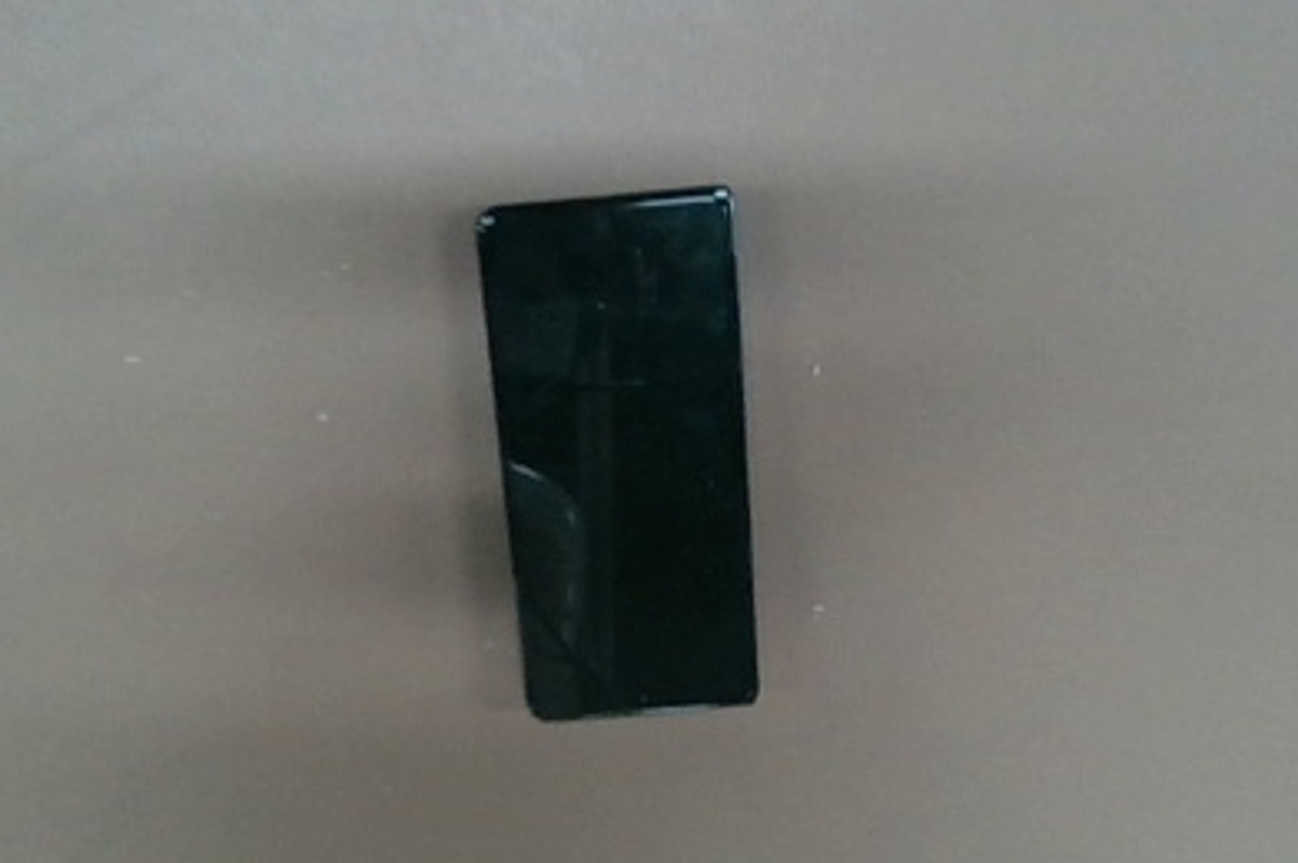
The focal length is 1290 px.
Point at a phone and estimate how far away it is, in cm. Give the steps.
Pixel: (615, 323)
Endpoints: (603, 196), (646, 712)
Size in pixels = √((646 - 603)² + (712 - 196)²) = 518 px
Actual size ≈ 15.5 cm
Distance from the camera = focal length × actual size / size in pixels = 1290 × 15.5 / 518 = 38.6 cm
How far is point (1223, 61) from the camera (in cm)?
35.4
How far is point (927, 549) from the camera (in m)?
0.39
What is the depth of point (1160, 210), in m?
0.36
